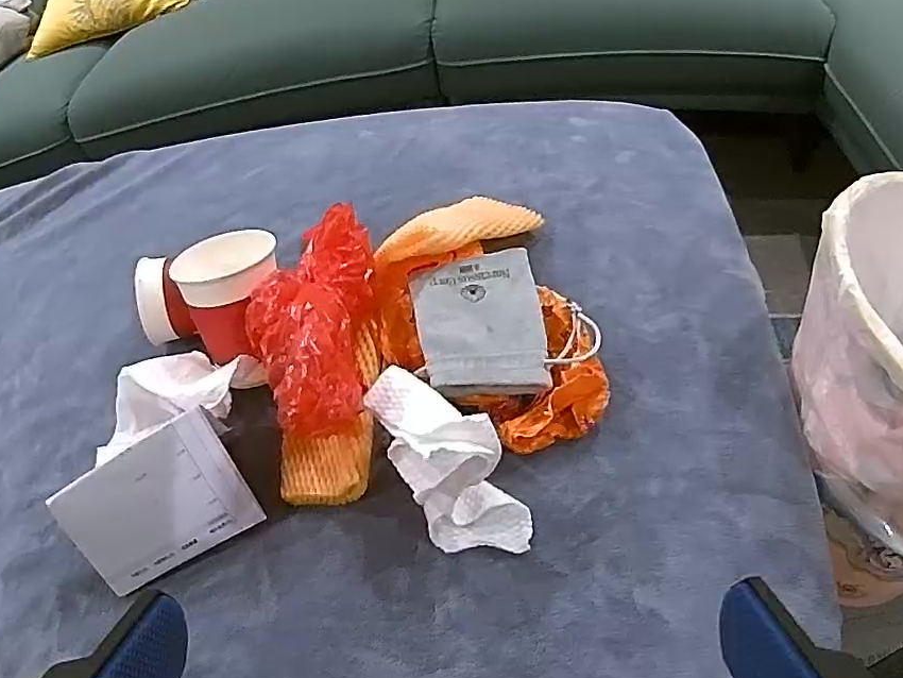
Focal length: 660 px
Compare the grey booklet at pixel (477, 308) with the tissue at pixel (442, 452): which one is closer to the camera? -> the tissue
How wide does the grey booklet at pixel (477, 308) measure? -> around 0.073 m
